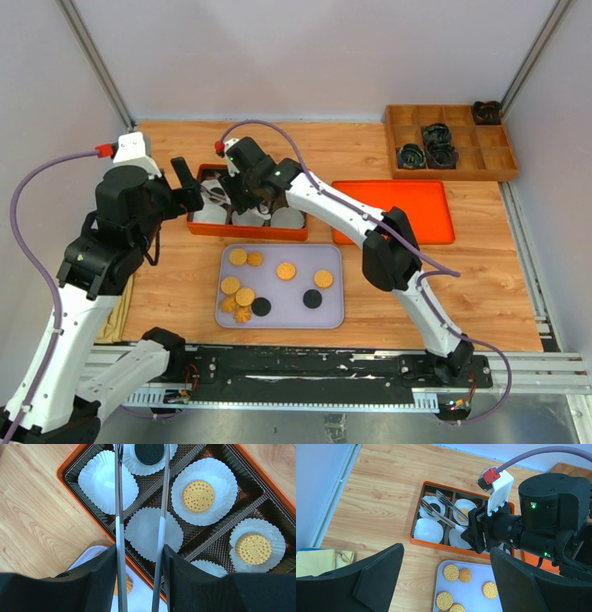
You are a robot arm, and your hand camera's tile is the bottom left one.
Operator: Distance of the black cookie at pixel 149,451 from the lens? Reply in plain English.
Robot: Depth: 227 millimeters.
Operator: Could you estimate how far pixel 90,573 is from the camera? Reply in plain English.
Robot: 75 millimeters or so.
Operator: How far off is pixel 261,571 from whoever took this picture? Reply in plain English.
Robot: Close to 224 millimeters.
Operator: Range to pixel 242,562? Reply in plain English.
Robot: It's roughly 230 millimeters from the lens.
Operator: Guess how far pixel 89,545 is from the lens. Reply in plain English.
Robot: Looks like 270 millimeters.
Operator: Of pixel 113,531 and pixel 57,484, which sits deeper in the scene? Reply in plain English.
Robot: Farther: pixel 57,484
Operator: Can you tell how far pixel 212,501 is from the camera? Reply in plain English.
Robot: Maybe 225 millimeters.
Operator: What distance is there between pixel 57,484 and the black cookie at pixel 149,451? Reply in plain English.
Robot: Approximately 171 millimeters.
